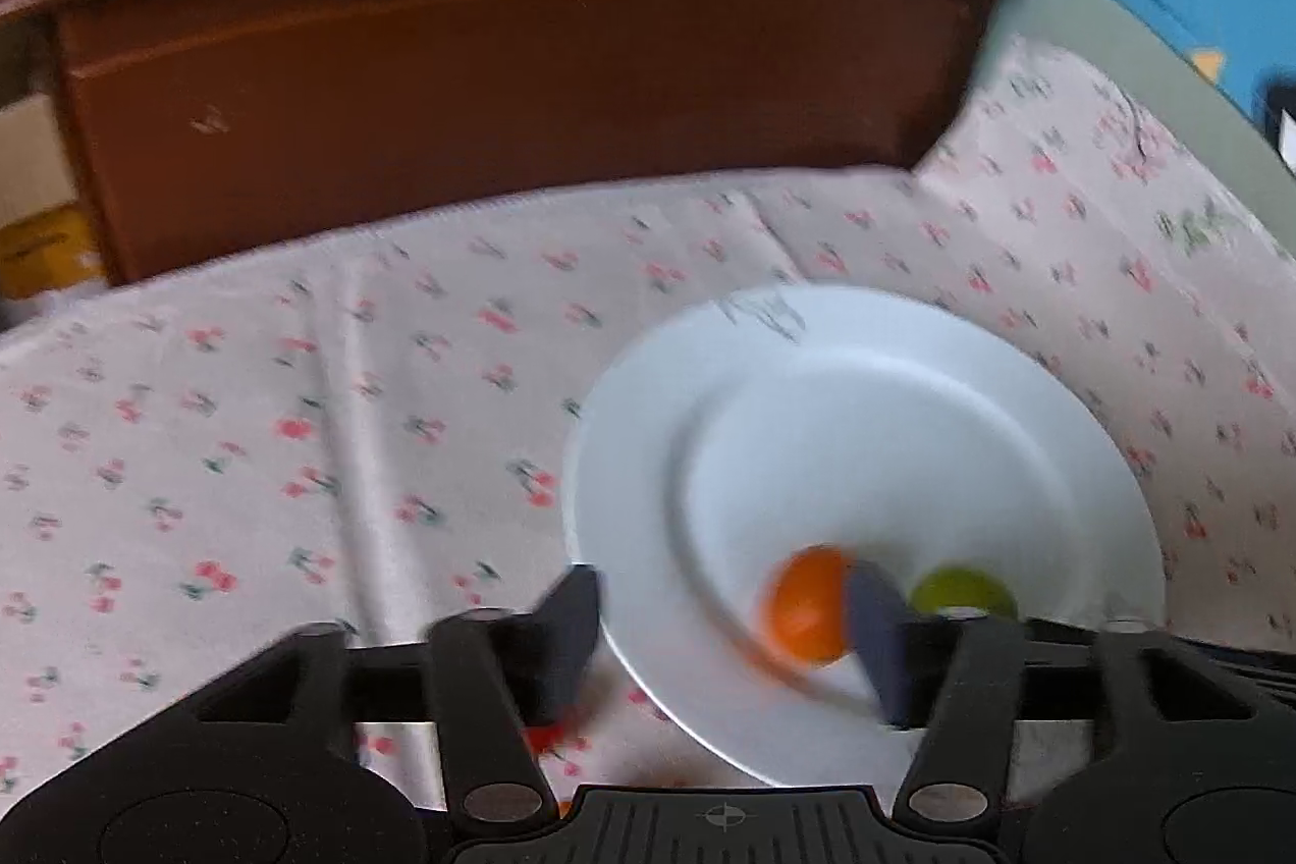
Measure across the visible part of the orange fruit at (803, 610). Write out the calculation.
Real size ≈ 3.3 cm
Opposite edges: (800, 668), (808, 550)
Apparent size = √((808 - 800)² + (668 - 550)²) = 118 px
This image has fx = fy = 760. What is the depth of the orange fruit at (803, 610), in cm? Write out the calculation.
Distance = focal length × real size / apparent size = 760 × 3.3 / 118 = 21.3 cm
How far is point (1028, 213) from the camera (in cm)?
36.8
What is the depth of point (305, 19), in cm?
22.7
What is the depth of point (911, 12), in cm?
34.1
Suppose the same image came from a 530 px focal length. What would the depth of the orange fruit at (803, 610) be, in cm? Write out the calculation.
Distance = focal length × real size / apparent size = 530 × 3.3 / 118 = 14.8 cm
